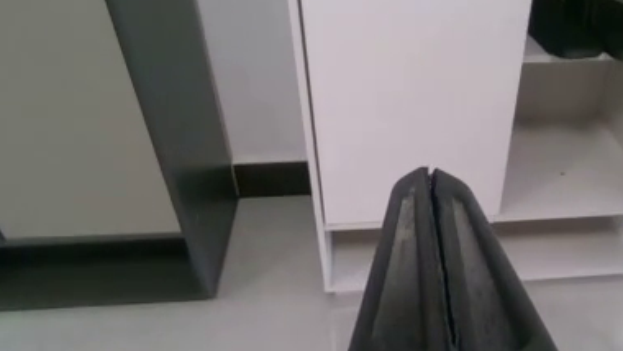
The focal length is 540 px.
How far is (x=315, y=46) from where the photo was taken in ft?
2.014

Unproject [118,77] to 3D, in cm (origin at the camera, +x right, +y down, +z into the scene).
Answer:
(-21.3, -10.8, 64.9)

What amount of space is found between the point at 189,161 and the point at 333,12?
1.054 feet

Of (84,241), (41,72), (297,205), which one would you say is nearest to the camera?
(41,72)

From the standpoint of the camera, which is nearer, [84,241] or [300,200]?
[84,241]

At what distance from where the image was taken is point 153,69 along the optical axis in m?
0.692

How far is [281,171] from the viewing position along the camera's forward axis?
1.071 meters

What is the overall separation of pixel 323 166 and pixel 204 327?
0.336 metres

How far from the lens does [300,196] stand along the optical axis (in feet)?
3.551

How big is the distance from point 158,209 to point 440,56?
420 mm

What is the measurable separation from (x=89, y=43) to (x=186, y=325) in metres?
0.440

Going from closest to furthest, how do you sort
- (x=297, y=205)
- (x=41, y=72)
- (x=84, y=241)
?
(x=41, y=72)
(x=84, y=241)
(x=297, y=205)

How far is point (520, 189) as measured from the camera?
815 millimetres

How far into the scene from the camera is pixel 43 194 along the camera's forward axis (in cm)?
75.9

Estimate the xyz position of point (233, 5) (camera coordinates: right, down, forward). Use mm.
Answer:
(-118, -260, 881)

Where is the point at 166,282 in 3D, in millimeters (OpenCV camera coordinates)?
(-224, 168, 873)

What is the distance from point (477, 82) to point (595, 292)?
1.445ft

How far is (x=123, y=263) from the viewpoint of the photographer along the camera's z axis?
0.908 meters

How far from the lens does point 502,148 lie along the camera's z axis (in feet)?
2.273

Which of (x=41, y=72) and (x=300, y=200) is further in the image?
(x=300, y=200)

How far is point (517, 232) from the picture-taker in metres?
0.896

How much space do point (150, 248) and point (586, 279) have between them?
716 mm

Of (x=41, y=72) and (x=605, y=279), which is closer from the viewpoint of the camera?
(x=41, y=72)
